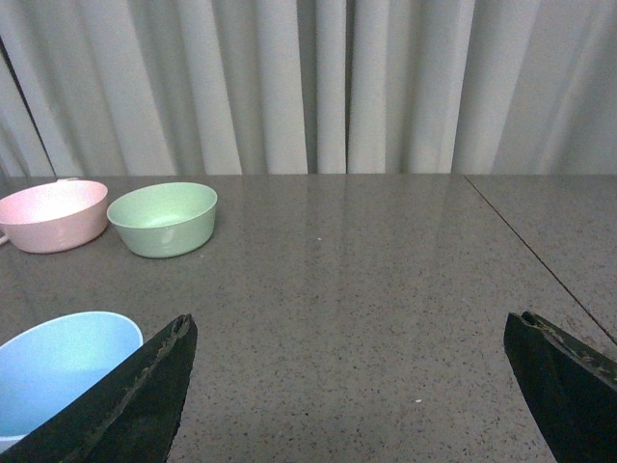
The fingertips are 0.16m off the table.
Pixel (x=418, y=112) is 0.10m above the table.
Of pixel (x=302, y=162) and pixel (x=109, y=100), pixel (x=109, y=100) is higher.
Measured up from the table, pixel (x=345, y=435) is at 0.00m.
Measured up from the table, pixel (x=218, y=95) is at 0.13m.
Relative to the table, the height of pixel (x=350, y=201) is 0.00m.
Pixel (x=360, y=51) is 0.18m above the table.
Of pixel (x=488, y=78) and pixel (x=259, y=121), pixel (x=259, y=121) is lower.
